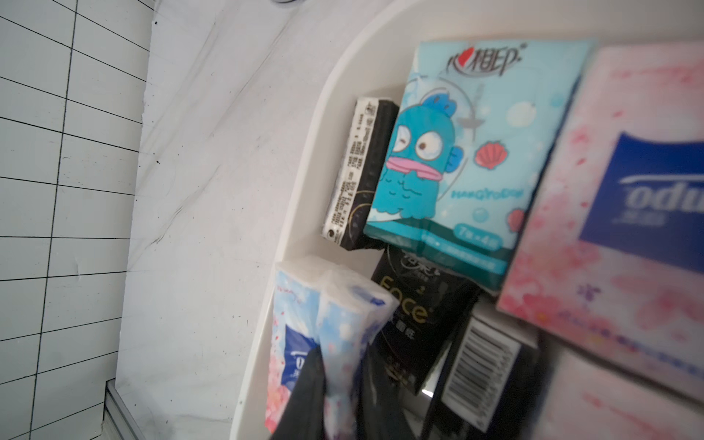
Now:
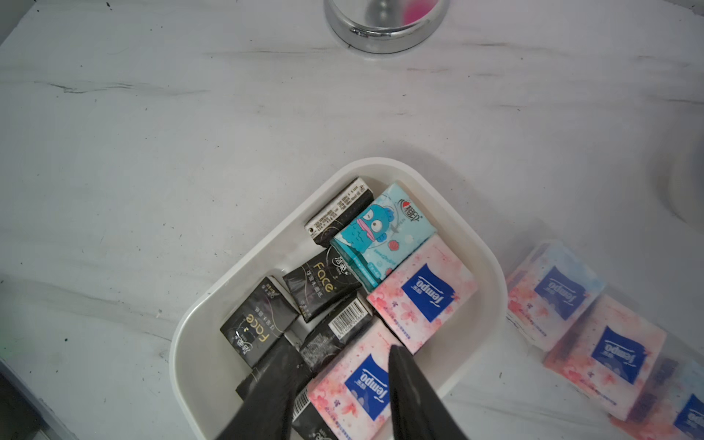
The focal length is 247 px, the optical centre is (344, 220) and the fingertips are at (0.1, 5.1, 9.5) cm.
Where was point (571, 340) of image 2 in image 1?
out of view
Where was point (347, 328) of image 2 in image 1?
[489, 399]
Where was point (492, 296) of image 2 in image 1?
out of view
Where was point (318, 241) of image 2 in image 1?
[349, 244]
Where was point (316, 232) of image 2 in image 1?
[339, 232]
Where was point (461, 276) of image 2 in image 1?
out of view
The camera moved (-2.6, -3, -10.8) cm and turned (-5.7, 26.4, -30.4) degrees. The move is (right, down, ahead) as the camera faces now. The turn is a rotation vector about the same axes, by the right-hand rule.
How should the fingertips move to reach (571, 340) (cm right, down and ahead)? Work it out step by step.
Match in image 1: out of view, so can't triangulate
Depth: about 21.0 cm
Right of the camera: about 19.4 cm
Down from the camera: about 9.6 cm
From the fingertips = (right, down, depth) - fingertips = (19.4, 9.6, 21.0) - (0.1, 5.1, 9.5) = (19.3, 4.5, 11.5) cm
Would the fingertips close on that exact spot? no
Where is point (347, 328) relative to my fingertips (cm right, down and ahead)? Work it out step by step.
Match in image 1: (489, 399)
Lens distortion: small
With the camera's turn undone = (489, 399) rotated by (5.7, -26.4, 30.4) degrees = (275, 369)
Shift in x = 275 - 347 = -72 px
Pixels from centre = 275 - 344 = -69 px
Depth = (focal length * move right - pixels from centre * move ahead) / shift = (247 * (-2.6) - (-69) * (-10.8)) / (-72) = (-642.2 - 745.2) / (-72) = -1387.4 / (-72) = 19.3 cm
Right of the camera: about 0.3 cm
Down from the camera: about 7.9 cm
From the fingertips = (right, down, depth) - fingertips = (0.3, 7.9, 19.3) - (0.1, 5.1, 9.5) = (0.2, 2.8, 9.8) cm
Would the fingertips close on that exact spot? no
